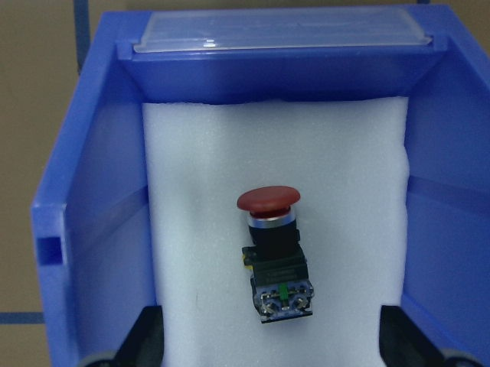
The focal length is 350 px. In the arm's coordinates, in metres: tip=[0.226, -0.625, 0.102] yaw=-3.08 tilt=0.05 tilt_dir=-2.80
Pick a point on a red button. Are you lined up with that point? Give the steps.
Red button: at (272, 252)
Where the gripper would land: (264, 273)
Gap right in the image ≈ 0.005 m
Gap up in the image ≈ 0.012 m
Image right, in the arm's axes = (cos(yaw), sin(yaw)) = (cos(-3.08), sin(-3.08)) = (-0.998, -0.062)
Image up, in the arm's axes = (-sin(yaw), cos(yaw)) = (0.062, -0.998)
Move = gap right · image right + gap up · image up = 0.005 · (-0.998, -0.062) + 0.012 · (0.062, -0.998) = (-0.004, -0.012) m
Goal = tip + move = (0.226, -0.625) + (-0.004, -0.012) = (0.222, -0.637) m
Distance to move = √((-0.004)² + (-0.012)²) = 0.013 m
Lined up (within 0.02 m)? 0.013 < 0.02, so yes
